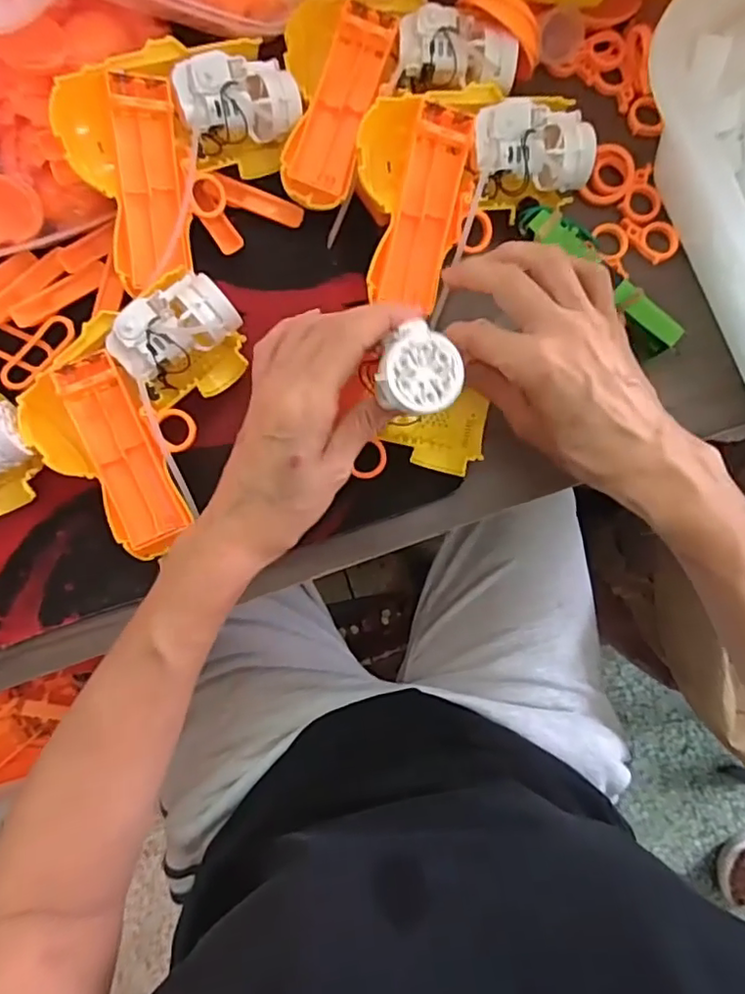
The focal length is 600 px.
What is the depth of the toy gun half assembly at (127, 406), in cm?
34.3
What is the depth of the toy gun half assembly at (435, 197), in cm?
35.0
